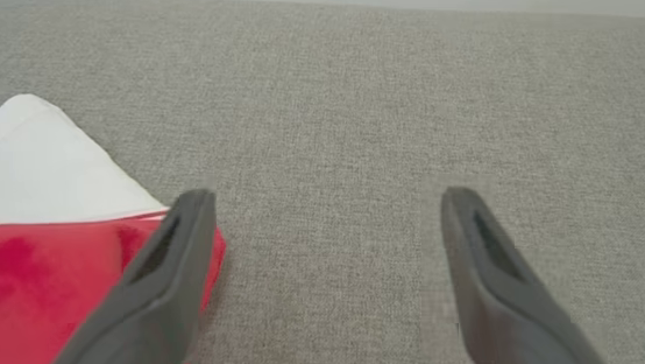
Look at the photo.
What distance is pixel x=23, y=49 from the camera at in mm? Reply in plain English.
The camera is 307 mm from pixel x=23, y=49.
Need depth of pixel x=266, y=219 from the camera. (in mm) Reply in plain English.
Somewhere near 220 mm.
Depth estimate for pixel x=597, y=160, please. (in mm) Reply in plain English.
It's roughly 247 mm from the lens.
